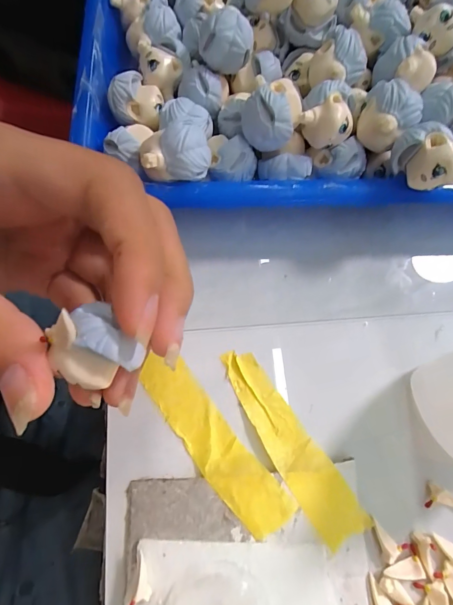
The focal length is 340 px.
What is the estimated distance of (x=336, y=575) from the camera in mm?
126

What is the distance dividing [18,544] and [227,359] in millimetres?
255

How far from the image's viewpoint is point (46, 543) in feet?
0.912

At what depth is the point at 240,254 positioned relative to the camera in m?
0.163

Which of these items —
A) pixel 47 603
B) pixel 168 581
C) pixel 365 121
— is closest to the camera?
pixel 168 581

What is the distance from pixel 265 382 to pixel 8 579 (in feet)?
0.876

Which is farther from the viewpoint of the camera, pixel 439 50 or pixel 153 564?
pixel 439 50

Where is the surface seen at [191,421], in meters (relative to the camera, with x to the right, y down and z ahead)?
(-0.015, 0.050, 0.143)

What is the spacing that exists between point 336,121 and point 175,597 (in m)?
0.188

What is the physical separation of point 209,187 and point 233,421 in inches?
3.90

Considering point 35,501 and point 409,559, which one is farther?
point 35,501

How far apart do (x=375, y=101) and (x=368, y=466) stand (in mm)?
152

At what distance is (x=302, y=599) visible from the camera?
0.121 metres

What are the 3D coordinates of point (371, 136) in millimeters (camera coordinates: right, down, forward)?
(61, -70, 143)

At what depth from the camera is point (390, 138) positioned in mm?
143

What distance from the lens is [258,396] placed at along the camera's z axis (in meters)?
0.148

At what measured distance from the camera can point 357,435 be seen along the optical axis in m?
0.147

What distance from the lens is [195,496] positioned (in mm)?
132

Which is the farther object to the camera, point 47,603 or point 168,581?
point 47,603

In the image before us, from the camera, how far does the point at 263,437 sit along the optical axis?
139mm

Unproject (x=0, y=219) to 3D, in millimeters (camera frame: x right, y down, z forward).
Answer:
(-70, -26, 105)

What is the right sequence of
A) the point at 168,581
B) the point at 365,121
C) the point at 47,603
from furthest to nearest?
the point at 47,603
the point at 365,121
the point at 168,581

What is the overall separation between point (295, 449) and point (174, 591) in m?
0.066
